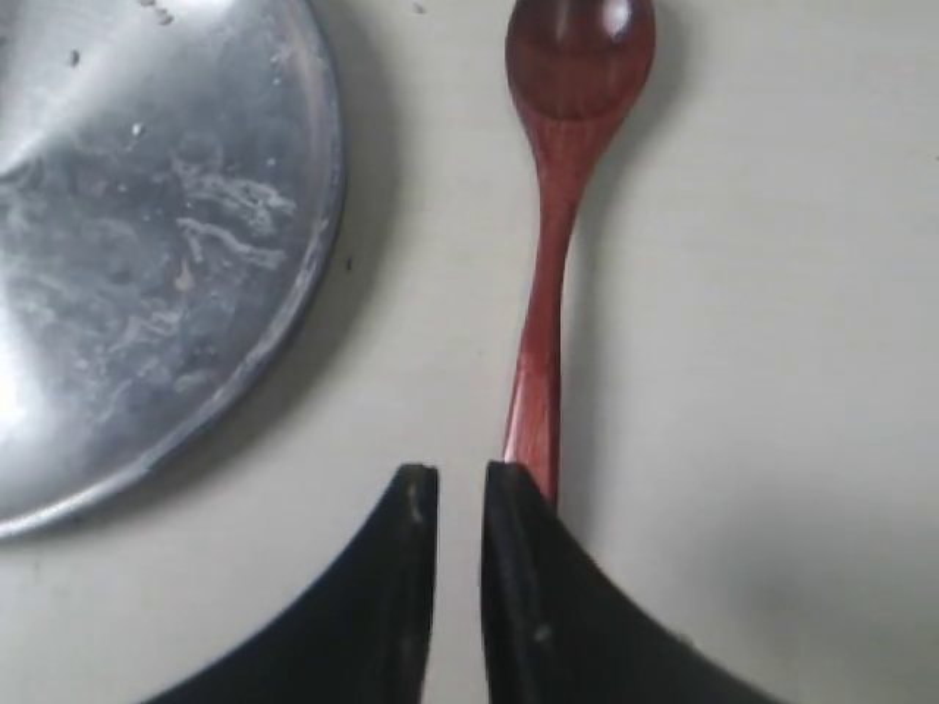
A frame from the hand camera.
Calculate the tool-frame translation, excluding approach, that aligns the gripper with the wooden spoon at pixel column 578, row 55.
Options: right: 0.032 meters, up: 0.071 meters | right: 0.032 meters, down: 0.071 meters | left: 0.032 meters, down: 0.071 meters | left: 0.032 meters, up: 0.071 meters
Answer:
right: 0.032 meters, up: 0.071 meters
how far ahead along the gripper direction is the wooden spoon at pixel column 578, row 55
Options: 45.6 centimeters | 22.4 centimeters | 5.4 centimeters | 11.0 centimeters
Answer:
11.0 centimeters
